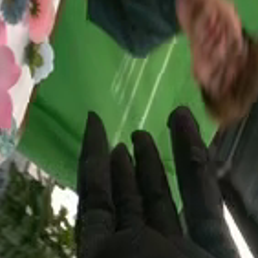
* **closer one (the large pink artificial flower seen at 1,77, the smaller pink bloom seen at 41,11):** the large pink artificial flower
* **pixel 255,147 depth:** 2.58 metres
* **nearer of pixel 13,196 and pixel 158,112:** pixel 158,112
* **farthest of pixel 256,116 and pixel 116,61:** pixel 256,116
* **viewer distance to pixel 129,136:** 1.54 metres
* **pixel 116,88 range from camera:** 1.49 metres
